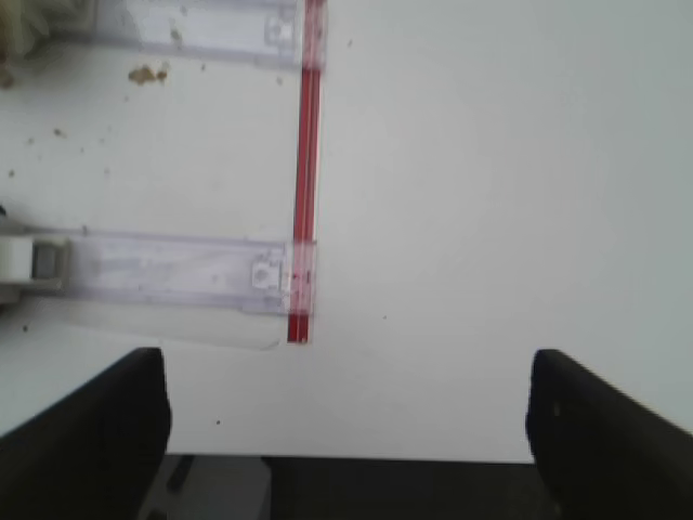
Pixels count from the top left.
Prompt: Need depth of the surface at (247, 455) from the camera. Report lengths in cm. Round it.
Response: 27

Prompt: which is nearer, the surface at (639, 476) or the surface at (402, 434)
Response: surface at (639, 476)

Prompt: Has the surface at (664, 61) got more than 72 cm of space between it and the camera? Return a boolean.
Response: False

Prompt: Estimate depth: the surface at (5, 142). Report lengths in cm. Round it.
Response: 26

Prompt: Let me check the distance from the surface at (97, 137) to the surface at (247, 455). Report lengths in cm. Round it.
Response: 18

